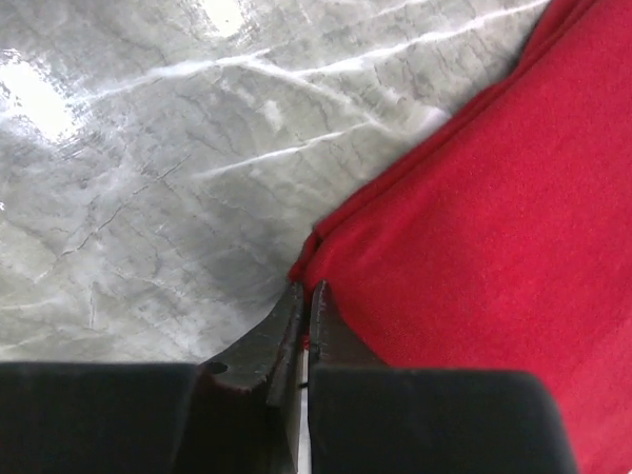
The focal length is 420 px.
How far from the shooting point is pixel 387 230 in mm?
143

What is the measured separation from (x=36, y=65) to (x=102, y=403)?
10.9 cm

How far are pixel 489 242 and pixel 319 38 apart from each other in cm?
9.3

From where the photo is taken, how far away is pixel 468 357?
16.9cm

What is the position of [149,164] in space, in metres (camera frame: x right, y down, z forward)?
(-0.049, -0.021, 0.123)

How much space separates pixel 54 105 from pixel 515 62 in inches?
5.78

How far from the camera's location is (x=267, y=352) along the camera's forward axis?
0.084 m

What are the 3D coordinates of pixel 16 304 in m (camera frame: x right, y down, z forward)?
(-0.091, 0.021, 0.126)

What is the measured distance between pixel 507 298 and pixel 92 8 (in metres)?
0.167

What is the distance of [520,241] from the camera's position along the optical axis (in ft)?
0.511

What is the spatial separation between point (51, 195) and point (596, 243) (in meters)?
0.196

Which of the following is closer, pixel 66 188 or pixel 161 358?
pixel 66 188

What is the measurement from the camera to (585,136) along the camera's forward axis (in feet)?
0.481

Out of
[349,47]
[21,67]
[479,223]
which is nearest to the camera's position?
[21,67]

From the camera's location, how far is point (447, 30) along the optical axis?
0.133 metres

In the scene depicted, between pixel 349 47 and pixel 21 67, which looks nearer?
pixel 21 67

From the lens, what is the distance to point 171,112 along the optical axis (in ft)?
0.391

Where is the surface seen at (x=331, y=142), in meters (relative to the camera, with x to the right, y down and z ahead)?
(0.005, -0.031, 0.136)

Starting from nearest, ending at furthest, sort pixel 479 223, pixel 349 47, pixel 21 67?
pixel 21 67 < pixel 349 47 < pixel 479 223

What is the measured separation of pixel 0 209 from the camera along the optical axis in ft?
0.380

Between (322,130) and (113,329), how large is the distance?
0.095 meters

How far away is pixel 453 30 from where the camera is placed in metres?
0.134
